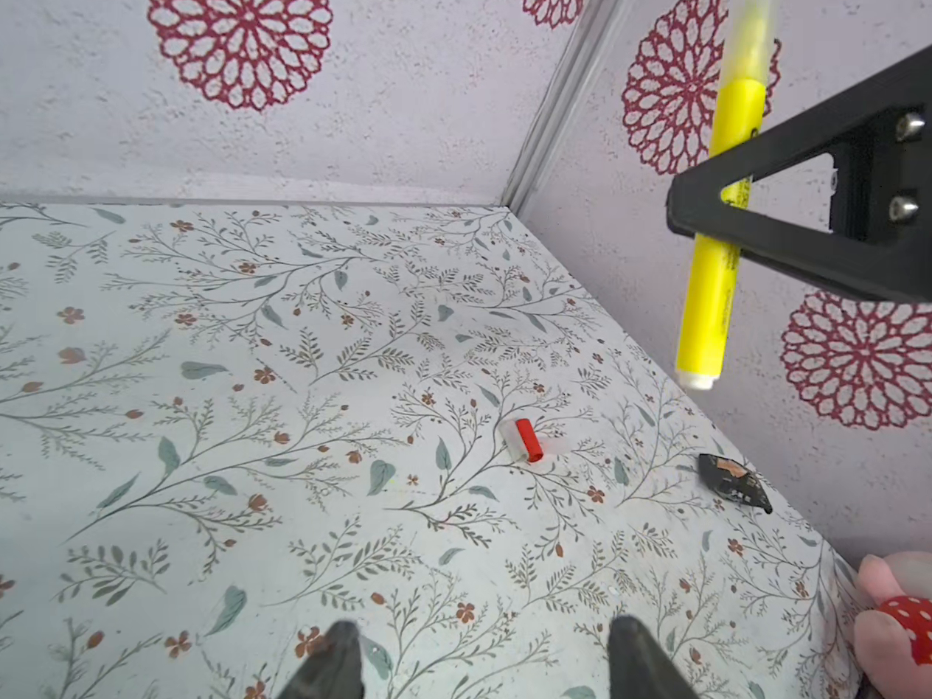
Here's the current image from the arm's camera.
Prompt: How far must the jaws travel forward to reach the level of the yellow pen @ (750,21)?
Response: Roughly 5.5 inches

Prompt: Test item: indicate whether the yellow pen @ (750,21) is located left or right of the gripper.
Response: Right

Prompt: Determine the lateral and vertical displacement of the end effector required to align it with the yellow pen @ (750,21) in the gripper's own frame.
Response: 3.6 inches right, then 4.3 inches up

